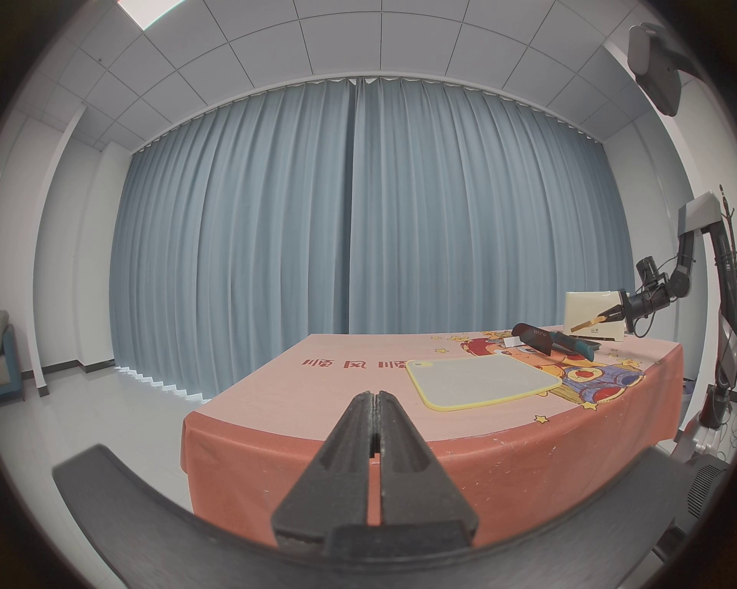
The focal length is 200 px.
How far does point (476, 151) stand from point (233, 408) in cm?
190.2

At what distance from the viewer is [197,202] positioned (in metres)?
1.262

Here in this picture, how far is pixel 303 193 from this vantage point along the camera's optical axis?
48.80 inches

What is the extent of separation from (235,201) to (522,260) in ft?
7.006

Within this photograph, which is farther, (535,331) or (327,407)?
(535,331)

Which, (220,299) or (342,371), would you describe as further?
(220,299)

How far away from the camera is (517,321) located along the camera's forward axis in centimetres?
120.9

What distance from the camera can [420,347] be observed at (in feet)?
1.797

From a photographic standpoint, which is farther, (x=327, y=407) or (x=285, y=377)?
(x=285, y=377)

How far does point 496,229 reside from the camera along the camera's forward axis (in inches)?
47.68

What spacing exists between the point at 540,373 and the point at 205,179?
2.241 m

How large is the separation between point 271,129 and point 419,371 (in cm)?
192.3

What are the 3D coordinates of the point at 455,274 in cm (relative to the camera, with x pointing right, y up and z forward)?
(55.9, 12.0, 121.8)

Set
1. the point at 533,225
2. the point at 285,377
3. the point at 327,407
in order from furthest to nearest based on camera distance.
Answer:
the point at 533,225 → the point at 285,377 → the point at 327,407

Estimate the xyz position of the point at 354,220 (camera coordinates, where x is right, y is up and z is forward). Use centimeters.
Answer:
(-8.3, 44.8, 119.7)

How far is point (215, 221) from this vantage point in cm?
125.4

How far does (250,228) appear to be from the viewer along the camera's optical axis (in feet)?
4.095

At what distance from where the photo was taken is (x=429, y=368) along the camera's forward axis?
1.250ft

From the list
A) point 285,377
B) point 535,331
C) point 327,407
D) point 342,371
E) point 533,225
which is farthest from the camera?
point 533,225

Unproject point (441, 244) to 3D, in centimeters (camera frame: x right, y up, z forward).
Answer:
(47.2, 31.4, 122.2)

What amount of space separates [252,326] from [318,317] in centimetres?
47.3

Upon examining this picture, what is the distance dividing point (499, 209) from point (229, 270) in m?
1.971

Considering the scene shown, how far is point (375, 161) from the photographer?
1.238 m
